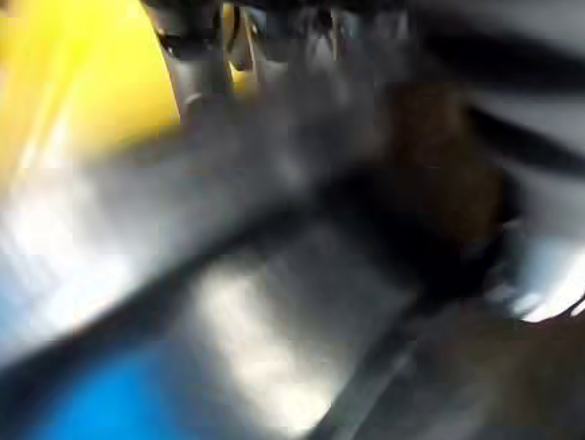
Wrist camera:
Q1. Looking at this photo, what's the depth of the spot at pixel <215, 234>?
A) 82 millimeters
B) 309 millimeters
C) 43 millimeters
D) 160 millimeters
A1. A

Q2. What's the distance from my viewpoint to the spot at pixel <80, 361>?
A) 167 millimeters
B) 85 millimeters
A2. B

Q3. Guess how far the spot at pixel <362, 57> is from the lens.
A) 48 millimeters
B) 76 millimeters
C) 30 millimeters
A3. B

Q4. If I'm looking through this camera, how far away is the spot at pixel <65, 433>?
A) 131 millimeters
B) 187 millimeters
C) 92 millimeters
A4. C

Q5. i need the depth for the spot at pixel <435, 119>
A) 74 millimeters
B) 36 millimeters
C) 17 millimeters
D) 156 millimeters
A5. A

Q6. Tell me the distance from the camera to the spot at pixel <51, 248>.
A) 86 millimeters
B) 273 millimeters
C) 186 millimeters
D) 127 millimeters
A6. A

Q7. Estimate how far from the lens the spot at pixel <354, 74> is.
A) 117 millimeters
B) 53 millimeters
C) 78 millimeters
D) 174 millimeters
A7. C

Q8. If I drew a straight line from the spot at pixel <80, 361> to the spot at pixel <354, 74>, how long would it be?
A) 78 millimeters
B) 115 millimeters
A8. A

